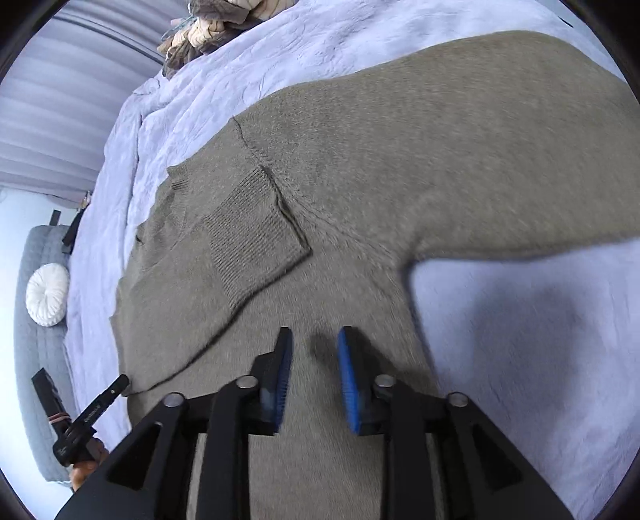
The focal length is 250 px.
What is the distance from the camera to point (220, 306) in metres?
0.173

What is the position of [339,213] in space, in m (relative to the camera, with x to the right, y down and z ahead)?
(0.014, -0.033, 0.138)

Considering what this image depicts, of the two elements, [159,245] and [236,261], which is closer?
[236,261]

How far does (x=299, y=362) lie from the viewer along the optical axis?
0.442 feet

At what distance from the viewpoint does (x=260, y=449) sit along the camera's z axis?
136 millimetres

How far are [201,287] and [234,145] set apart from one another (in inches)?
5.01

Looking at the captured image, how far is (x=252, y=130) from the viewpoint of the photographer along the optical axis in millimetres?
182

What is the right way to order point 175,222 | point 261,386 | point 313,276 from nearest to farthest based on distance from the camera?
point 261,386, point 313,276, point 175,222

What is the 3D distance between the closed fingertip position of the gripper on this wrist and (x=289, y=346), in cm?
2.6

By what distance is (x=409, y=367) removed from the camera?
10.4cm

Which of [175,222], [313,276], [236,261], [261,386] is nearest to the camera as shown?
[261,386]

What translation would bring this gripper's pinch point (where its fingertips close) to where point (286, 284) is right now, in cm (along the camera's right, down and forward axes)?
(-1.8, -2.8, 1.9)

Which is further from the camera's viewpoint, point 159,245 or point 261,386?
point 159,245

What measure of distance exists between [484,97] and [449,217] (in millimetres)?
78

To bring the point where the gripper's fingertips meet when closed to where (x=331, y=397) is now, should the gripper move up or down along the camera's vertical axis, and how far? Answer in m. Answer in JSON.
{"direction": "down", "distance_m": 0.032}

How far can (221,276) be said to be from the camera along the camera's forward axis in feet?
0.583

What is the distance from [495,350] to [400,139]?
0.121 meters

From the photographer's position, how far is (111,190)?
19.48 inches

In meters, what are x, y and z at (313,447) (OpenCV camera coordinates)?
(0.000, 0.104, 0.119)

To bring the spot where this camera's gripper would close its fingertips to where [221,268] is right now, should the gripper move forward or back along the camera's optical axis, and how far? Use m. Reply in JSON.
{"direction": "forward", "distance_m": 0.050}

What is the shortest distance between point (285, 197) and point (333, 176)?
0.036 meters

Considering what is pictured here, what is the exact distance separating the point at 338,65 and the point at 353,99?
4.5 centimetres

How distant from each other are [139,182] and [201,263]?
1.158 ft

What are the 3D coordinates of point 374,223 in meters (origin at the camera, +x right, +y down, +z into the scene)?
(0.032, -0.025, 0.127)

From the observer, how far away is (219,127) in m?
0.210

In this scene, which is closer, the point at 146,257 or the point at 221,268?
the point at 221,268

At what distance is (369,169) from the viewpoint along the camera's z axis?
13.1 cm
